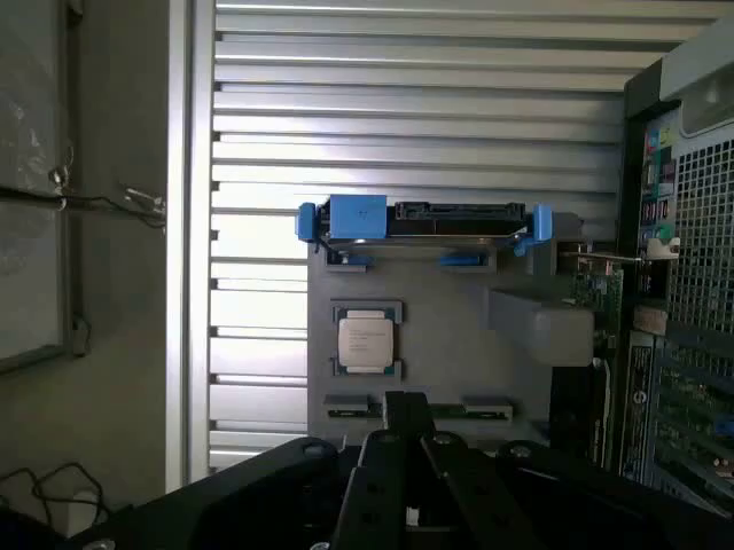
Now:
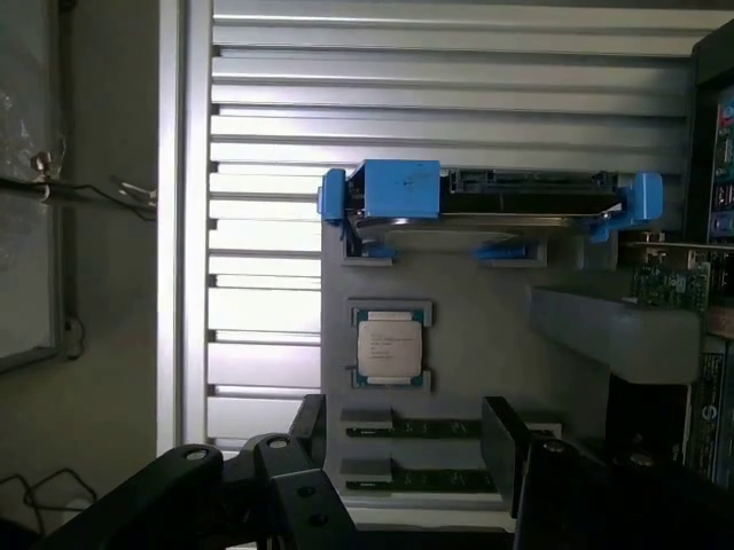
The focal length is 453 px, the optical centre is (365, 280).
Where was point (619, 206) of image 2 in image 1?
[525, 229]
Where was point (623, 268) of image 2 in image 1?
[563, 274]
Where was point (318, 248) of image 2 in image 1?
[305, 256]
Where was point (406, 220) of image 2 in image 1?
[363, 240]
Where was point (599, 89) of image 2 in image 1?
[547, 119]
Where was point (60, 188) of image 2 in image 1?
[75, 199]
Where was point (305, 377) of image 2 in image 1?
[295, 366]
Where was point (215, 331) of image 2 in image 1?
[216, 328]
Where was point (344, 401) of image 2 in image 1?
[327, 387]
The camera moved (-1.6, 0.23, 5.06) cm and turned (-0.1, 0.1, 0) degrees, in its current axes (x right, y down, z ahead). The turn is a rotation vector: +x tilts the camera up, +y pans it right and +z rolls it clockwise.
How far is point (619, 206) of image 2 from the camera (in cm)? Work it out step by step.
In image 1: (525, 229)
Lens distortion: small
Corrected for the turn = (525, 229) rotated by (0.1, -0.1, 0) degrees = (524, 228)
Shift in x = 524 - 619 = -95 px
Pixels from centre = 524 - 365 = 159 px
Depth = (focal length * move right - pixels from centre * move ahead) / shift = (453 * (-1.6) - 159 * 5.06) / (-95) = (-724.8 - 804.54) / (-95) = -1529.34 / (-95) = 16.1 cm
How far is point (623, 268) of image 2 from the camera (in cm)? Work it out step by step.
In image 1: (563, 274)
Lens distortion: small
Corrected for the turn = (563, 274) rotated by (0.1, -0.1, 0) degrees = (562, 273)
Shift in x = 562 - 623 = -61 px
Pixels from centre = 562 - 365 = 197 px
Depth = (focal length * move right - pixels from centre * move ahead) / shift = (453 * (-1.6) - 197 * 5.06) / (-61) = (-724.8 - 996.82) / (-61) = -1721.62 / (-61) = 28.2 cm
